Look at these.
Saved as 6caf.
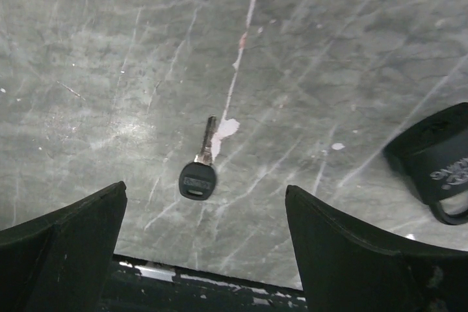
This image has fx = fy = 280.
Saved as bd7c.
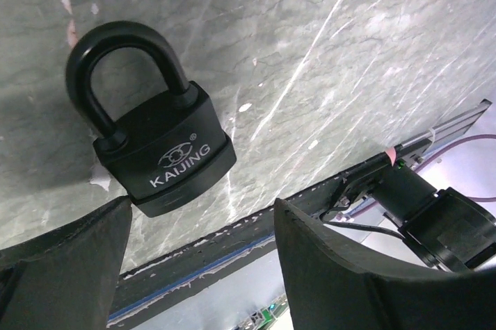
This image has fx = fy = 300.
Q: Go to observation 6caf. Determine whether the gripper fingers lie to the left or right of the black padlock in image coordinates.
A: left
